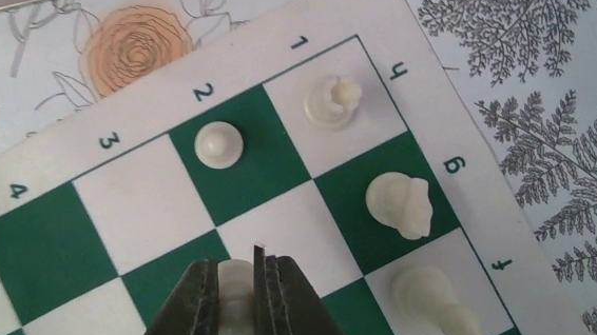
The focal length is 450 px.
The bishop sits 13.7 cm from the camera.
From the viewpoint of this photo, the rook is 13.1 cm away.
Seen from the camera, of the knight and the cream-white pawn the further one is the knight.
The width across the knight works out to 1.7 cm.
